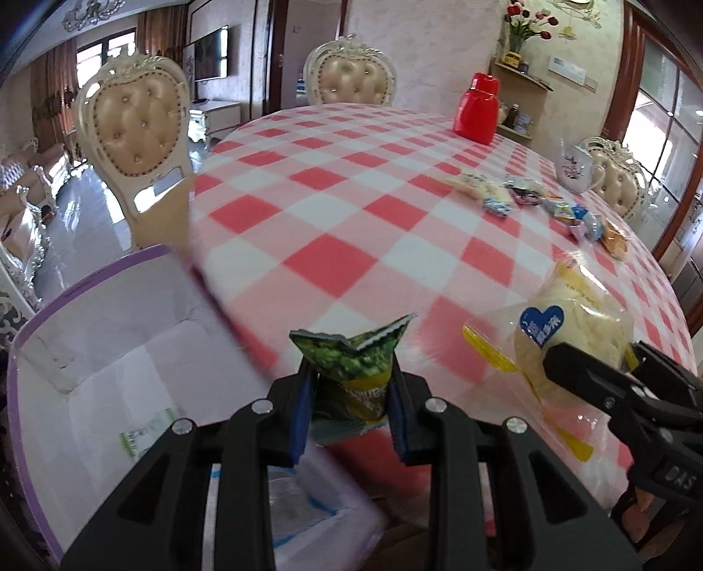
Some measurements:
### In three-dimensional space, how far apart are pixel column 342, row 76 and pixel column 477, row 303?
137.7 cm

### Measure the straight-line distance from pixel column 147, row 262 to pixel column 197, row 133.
314.8 cm

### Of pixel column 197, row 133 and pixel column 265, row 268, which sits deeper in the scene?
pixel column 197, row 133

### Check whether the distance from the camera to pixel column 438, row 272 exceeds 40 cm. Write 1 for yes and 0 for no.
0

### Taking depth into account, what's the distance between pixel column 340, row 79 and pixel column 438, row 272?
133.0 cm

